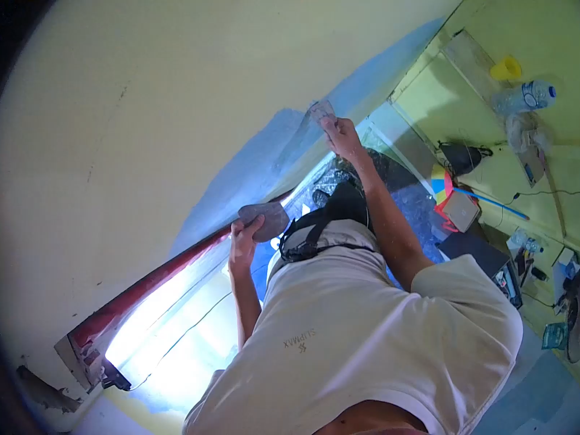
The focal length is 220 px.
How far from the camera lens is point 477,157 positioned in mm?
955

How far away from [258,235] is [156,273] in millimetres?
270

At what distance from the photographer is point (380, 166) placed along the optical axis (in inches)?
73.14

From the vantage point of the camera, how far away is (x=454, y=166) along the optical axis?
134.3 centimetres

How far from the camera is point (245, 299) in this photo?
0.460 meters

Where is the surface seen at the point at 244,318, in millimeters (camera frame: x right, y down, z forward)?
(-106, 219, 448)

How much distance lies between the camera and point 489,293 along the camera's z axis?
158mm

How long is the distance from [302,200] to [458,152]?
138.3cm

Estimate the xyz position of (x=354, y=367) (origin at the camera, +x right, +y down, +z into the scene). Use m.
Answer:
(0.053, 0.138, 0.163)

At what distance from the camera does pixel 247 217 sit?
0.512 metres

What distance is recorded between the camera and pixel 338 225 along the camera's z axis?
1.619 feet

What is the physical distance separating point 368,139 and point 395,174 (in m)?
0.404

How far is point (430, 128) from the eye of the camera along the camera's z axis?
4.589ft

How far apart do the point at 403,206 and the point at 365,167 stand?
5.543 feet

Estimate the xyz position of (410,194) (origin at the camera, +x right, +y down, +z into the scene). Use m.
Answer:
(1.107, -0.219, 1.829)

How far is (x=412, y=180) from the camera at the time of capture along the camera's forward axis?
1.797m

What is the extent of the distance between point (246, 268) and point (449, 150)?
1642 mm
